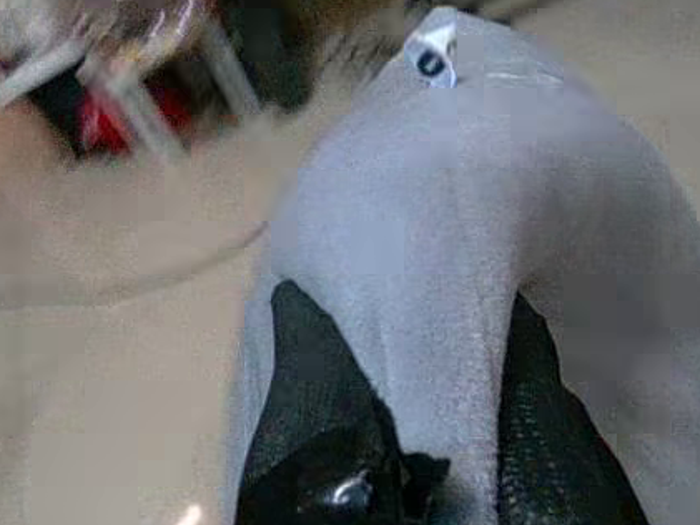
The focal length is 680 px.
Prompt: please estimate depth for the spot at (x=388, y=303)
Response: 6.9 cm

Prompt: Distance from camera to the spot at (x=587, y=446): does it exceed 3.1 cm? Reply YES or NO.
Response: YES

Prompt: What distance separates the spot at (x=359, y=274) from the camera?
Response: 7.4 cm

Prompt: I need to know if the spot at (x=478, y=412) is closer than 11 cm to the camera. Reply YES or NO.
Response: YES

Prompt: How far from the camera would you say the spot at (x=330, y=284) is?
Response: 7.8 cm

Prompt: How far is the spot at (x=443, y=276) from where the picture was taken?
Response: 6.7 cm

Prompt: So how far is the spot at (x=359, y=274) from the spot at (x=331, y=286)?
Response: 0.5 cm

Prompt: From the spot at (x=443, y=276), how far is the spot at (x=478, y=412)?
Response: 1.4 cm

